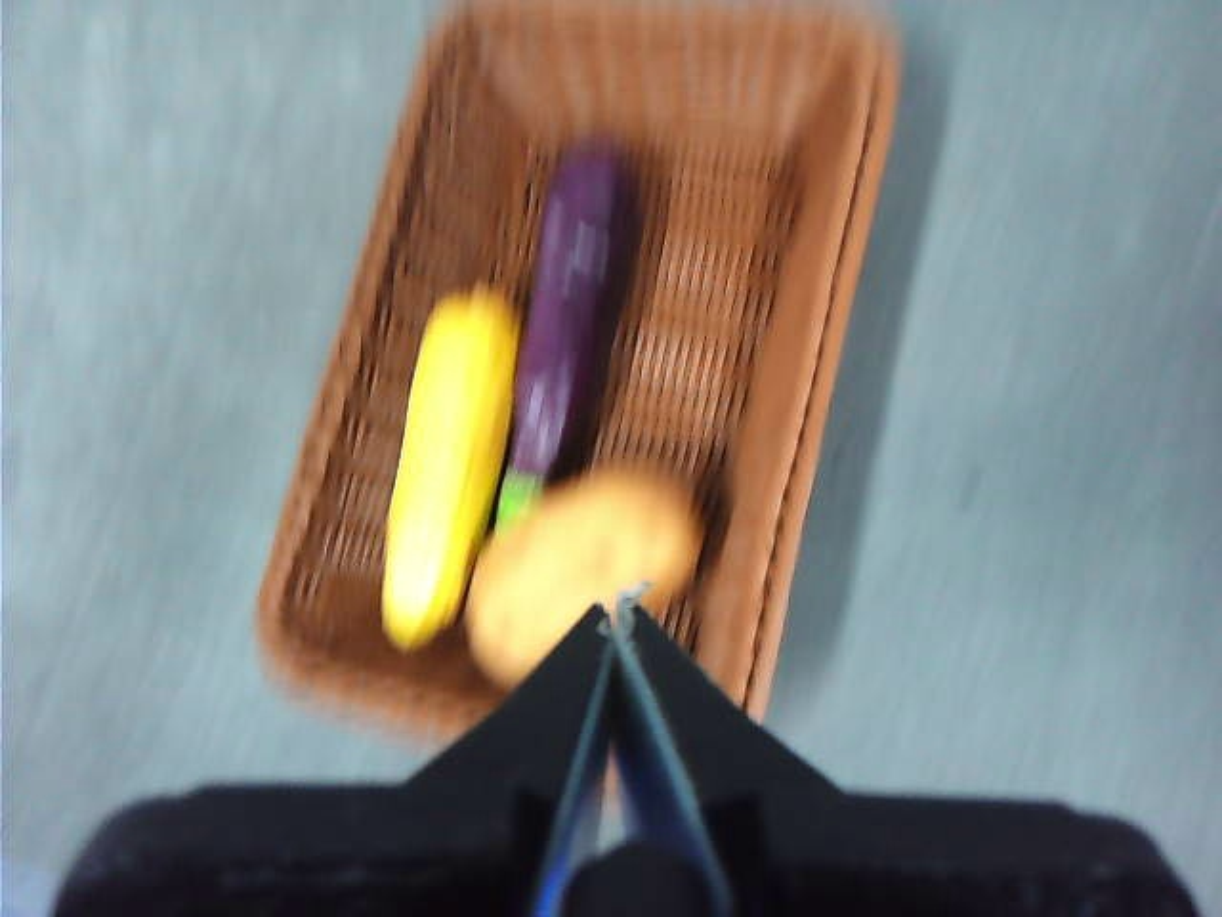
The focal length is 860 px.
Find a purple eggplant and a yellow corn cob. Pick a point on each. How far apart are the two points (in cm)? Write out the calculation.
Purple eggplant: pixel (587, 211), depth ≈ 34.3 cm
Yellow corn cob: pixel (461, 402), depth ≈ 33.7 cm
Gap in the image plane ≈ 9.1 cm
Depth gap = 34.3 - 33.7 = 0.6 cm
Straight-line distance = sqrt(gap in the image plane^2 + depth gap^2) = sqrt(9.1^2 + 0.6^2) = 9.1 cm
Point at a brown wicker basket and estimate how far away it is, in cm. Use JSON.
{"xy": [749, 113], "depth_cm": 36.7}
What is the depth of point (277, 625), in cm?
32.1
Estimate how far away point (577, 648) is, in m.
0.112
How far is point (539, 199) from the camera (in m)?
0.399
